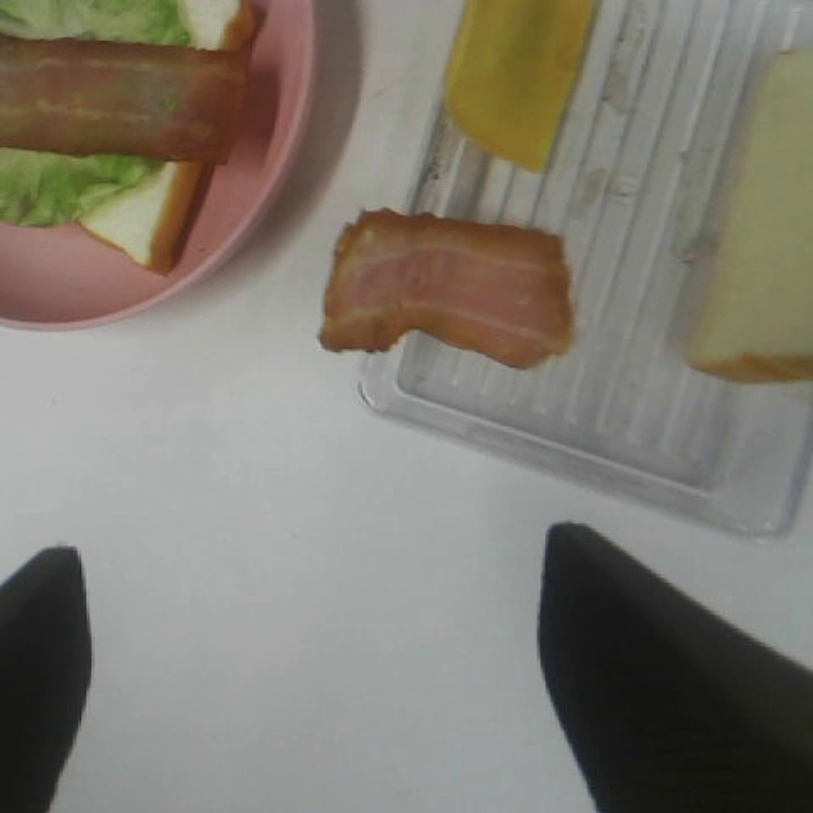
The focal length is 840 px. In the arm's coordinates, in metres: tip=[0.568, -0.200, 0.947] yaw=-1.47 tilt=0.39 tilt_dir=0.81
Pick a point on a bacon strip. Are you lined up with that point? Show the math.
Bacon strip: pixel (73, 97)
Where the gripper would land: (426, 425)
Offset right in the image ≈ -0.132 m
Offset up in the image ≈ 0.120 m
Image right, in the arm's axes = (cos(yaw), sin(yaw)) = (cos(-1.47), sin(-1.47)) = (0.101, -0.995)
Image up, in the arm's axes = (-sin(yaw), cos(yaw)) = (0.995, 0.101)
Move = offset right × image right + offset up × image up = -0.132 × (0.101, -0.995) + 0.120 × (0.995, 0.101) = (0.106, 0.143) m
Goal = tip + move = (0.568, -0.200) + (0.106, 0.143) = (0.674, -0.057) m
Length of the move = √(0.106² + 0.143²) = 0.178 m
Lined up (within 0.02 m)? 0.178 ≥ 0.02, so no
